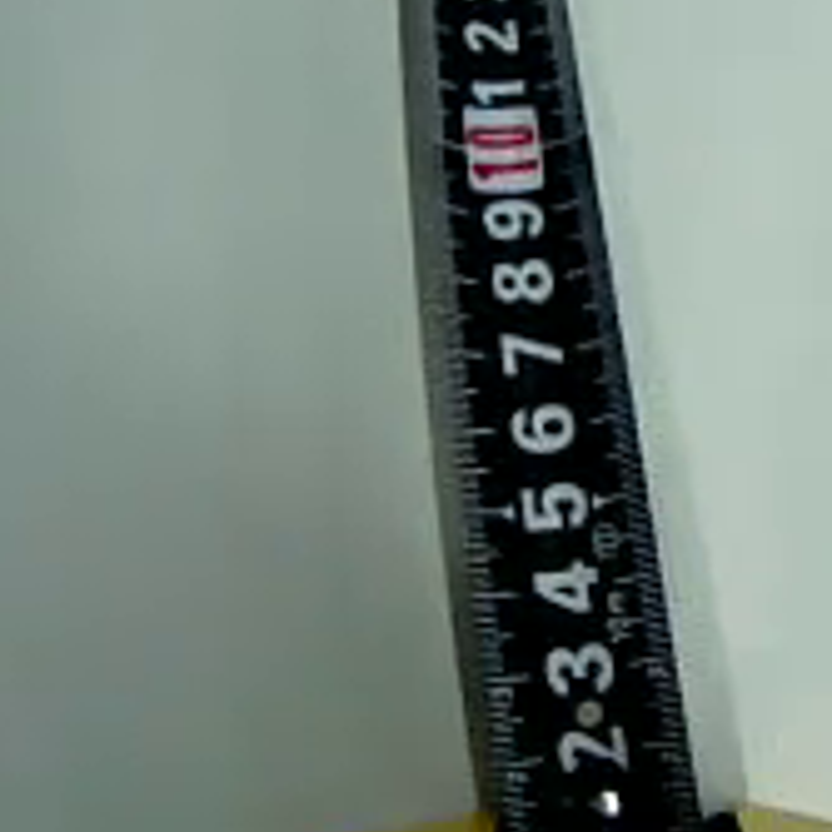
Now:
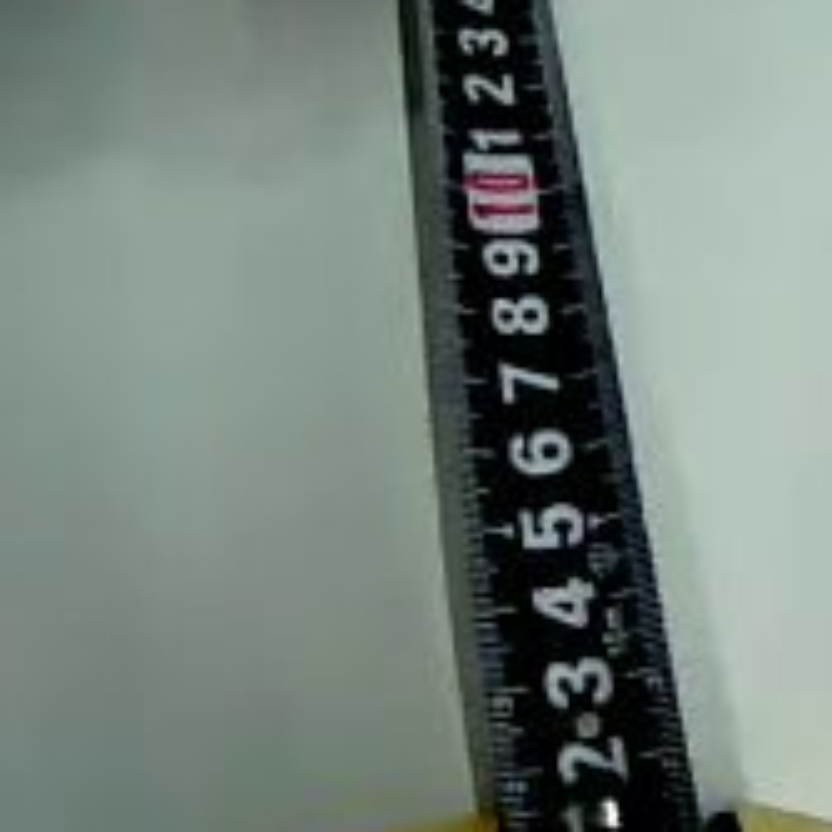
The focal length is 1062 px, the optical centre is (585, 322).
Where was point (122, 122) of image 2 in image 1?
out of view
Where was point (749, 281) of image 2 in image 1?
out of view
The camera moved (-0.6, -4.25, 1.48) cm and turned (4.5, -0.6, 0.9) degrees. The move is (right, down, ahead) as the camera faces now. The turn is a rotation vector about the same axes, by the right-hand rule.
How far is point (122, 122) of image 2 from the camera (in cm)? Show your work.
Same point in image 1: out of view, so can't triangulate
Estimated depth ~ 17.5 cm
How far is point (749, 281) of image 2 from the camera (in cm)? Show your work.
Same point in image 1: out of view, so can't triangulate
Estimated depth ~ 15.7 cm
